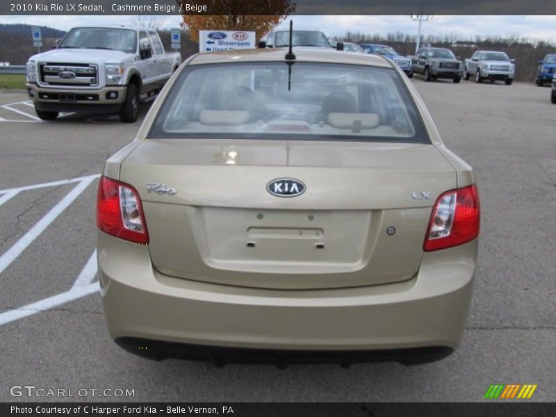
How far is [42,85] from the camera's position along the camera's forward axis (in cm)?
1166

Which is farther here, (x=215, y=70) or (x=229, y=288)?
(x=215, y=70)

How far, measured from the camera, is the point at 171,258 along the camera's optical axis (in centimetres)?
238

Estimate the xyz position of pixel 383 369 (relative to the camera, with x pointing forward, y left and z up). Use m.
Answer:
(3.13, -0.61, -0.93)

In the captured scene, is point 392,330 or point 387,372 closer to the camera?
point 392,330

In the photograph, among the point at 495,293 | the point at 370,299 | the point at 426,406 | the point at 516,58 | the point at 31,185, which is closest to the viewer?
the point at 370,299

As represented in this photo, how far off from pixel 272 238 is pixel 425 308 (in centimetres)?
74

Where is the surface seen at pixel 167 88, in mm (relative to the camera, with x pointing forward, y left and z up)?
(3361, 681, 741)

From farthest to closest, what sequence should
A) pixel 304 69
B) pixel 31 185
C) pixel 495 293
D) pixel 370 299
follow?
pixel 31 185, pixel 495 293, pixel 304 69, pixel 370 299

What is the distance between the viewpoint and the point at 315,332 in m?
2.33

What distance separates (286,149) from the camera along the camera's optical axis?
8.57 feet

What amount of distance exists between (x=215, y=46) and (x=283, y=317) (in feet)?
51.6

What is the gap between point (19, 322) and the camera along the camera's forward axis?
3537 millimetres

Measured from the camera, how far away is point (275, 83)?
336 cm

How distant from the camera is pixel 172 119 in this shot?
314 cm

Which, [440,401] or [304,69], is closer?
[440,401]

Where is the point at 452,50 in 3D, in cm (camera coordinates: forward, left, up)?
(4800, -1543, 1395)

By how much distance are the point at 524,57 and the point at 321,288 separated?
4465 cm

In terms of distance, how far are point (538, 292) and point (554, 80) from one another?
17.1 metres

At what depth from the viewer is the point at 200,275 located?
2379 millimetres

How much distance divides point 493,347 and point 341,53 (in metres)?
2.17

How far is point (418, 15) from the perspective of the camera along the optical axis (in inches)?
2066

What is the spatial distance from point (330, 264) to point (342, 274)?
0.07 meters
